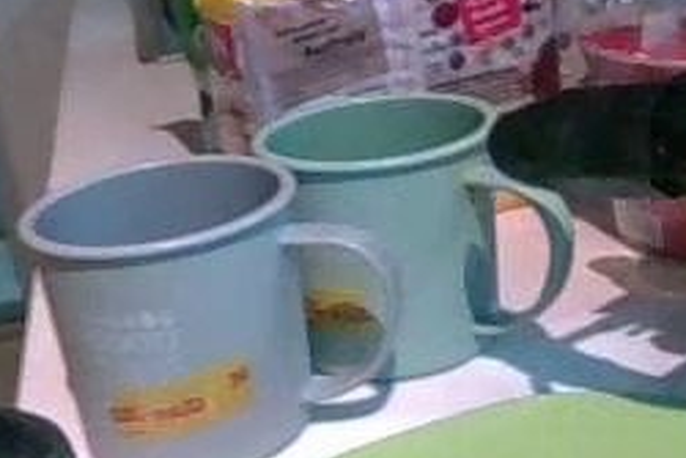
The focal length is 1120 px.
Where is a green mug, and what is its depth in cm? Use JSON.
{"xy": [391, 168], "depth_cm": 34.4}
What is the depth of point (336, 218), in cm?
35.4
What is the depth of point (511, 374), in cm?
37.8
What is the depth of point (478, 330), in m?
0.386
